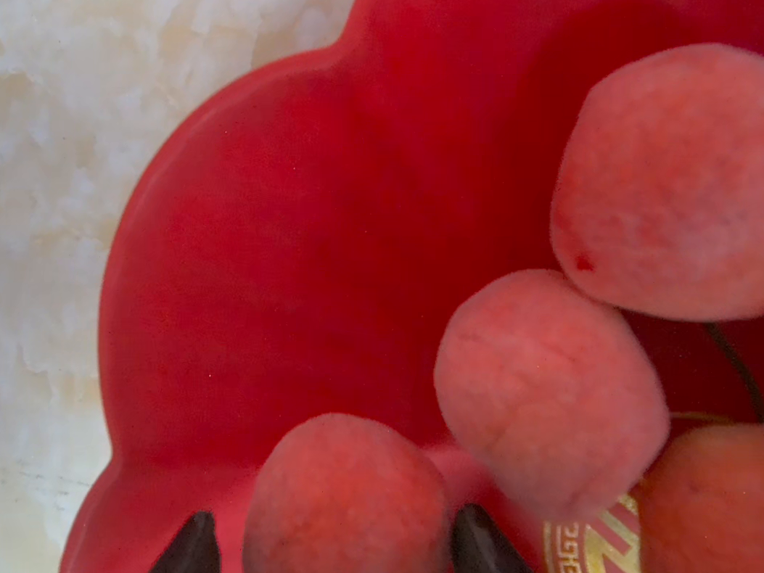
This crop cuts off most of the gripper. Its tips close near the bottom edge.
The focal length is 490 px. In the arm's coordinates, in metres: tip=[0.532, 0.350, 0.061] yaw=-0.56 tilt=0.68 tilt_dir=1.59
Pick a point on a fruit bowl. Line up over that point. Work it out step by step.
Fruit bowl: at (347, 191)
Spot straight below the gripper: (331, 534)
Offset right in the image ~ 0.002 m
Offset up in the image ~ 0.063 m
Image right, in the arm's axes = (cos(yaw), sin(yaw)) = (cos(-0.56), sin(-0.56)) = (0.847, -0.531)
Image up, in the arm's axes = (-sin(yaw), cos(yaw)) = (0.531, 0.847)
Move = offset right * image right + offset up * image up = 0.002 * (0.847, -0.531) + 0.063 * (0.531, 0.847) = (0.035, 0.052) m
New position = tip + move = (0.532, 0.350) + (0.035, 0.052) = (0.567, 0.402) m
Length of the move = sqrt(0.035**2 + 0.052**2) = 0.063 m
Lined up before the move (within 0.02 m)? 0.063 >= 0.02, so no
